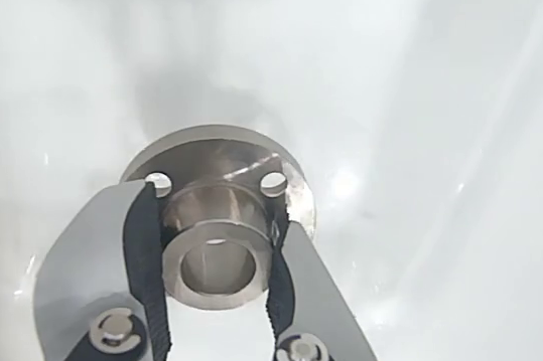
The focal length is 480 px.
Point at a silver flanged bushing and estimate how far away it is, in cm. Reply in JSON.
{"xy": [221, 179], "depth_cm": 13.1}
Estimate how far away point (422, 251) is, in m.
0.196
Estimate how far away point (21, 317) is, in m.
0.201
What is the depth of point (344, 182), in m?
0.175
